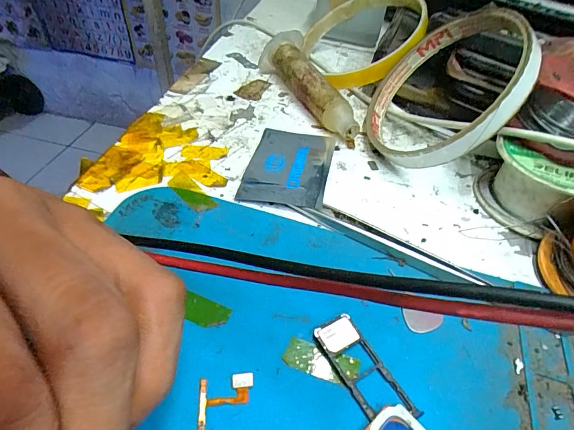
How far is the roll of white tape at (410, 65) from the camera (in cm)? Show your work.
Edge pixels: (385, 157), (525, 18)
Physical size ≈ 9.6 cm
Size in pixels = √((525 − 385)² + (157 − 18)²) = 197 px
Focal length ≈ 390 px
Depth = focal length × physical size / size in pixels = 390 × 9.6 / 197 = 19.0 cm
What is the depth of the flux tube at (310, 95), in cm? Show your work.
Edge pixels: (266, 44), (359, 130)
Physical size ≈ 7.5 cm
Size in pixels = √((359 − 266)² + (130 − 44)²) = 127 px
Depth = focal length × physical size / size in pixels = 390 × 7.5 / 127 = 23.0 cm
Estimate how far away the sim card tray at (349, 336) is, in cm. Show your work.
Edge pixels: (337, 316), (416, 420)
Physical size ≈ 4.2 cm
Size in pixels = √((416 − 337)² + (420 − 316)²) = 131 px
Depth = focal length × physical size / size in pixels = 390 × 4.2 / 131 = 12.5 cm
